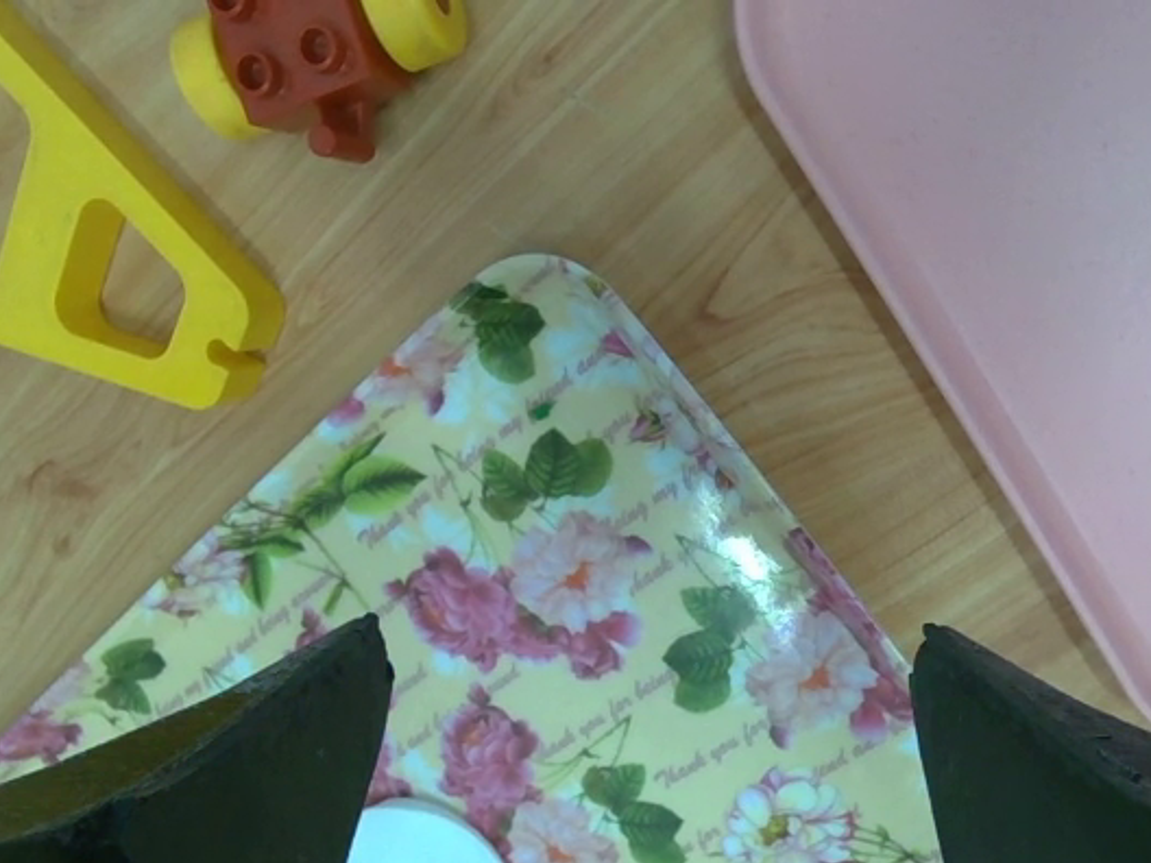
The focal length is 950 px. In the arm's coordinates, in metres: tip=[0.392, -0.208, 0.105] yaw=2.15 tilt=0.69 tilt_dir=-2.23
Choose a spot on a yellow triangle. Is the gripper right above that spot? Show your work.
Yellow triangle: at (99, 184)
Going straight down, the gripper lands at: (740, 520)
Error right in the image ≈ -0.159 m
Error up in the image ≈ 0.077 m
Image right, in the arm's axes = (cos(yaw), sin(yaw)) = (cos(2.15), sin(2.15)) = (-0.547, 0.837)
Image up, in the arm's axes = (-sin(yaw), cos(yaw)) = (-0.837, -0.547)
Move = error right * image right + error up * image up = -0.159 * (-0.547, 0.837) + 0.077 * (-0.837, -0.547) = (0.023, -0.175) m
Goal = tip + move = (0.392, -0.208) + (0.023, -0.175) = (0.415, -0.383) m
Length of the move = sqrt(0.023^2 + (-0.175)^2) = 0.177 m
Lined up (within 0.02 m)? 0.177 >= 0.02, so no
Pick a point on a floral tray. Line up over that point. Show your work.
Floral tray: at (650, 702)
Going straight down, the gripper lands at: (740, 520)
Error right in the image ≈ -0.022 m
Error up in the image ≈ -0.052 m
Image right, in the arm's axes = (cos(yaw), sin(yaw)) = (cos(2.15), sin(2.15)) = (-0.547, 0.837)
Image up, in the arm's axes = (-sin(yaw), cos(yaw)) = (-0.837, -0.547)
Move = error right * image right + error up * image up = -0.022 * (-0.547, 0.837) + (-0.052) * (-0.837, -0.547) = (0.056, 0.010) m
Goal = tip + move = (0.392, -0.208) + (0.056, 0.010) = (0.448, -0.198) m
Length of the move = sqrt(0.056^2 + 0.010^2) = 0.057 m
Lined up already (within 0.02 m)? 0.057 >= 0.02, so no
